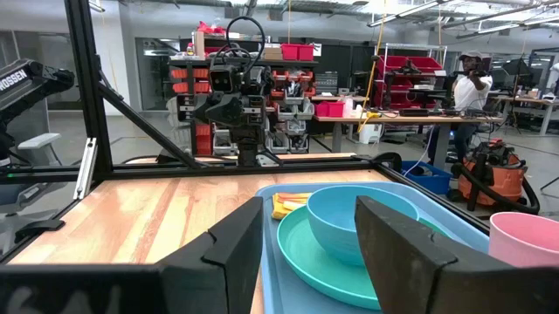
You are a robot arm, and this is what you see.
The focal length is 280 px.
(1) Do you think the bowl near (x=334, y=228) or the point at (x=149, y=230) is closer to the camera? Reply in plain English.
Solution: I'd say the bowl near (x=334, y=228).
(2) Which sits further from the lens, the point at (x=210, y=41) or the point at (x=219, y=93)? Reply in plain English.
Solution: The point at (x=210, y=41) is deeper.
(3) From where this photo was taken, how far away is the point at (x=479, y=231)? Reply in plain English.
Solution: Its depth is about 44.8 cm.
